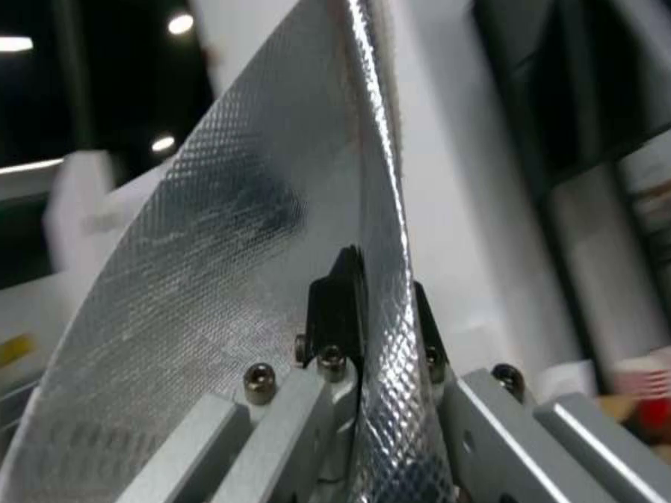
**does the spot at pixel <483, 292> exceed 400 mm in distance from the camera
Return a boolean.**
True

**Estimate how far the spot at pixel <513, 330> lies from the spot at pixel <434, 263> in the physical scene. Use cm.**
Around 24.2 cm

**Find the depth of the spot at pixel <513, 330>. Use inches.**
Around 35.8 in

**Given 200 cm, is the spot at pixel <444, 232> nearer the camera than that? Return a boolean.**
True

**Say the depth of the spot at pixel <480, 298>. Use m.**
Around 0.877 m

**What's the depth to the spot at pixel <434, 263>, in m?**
Around 0.885 m

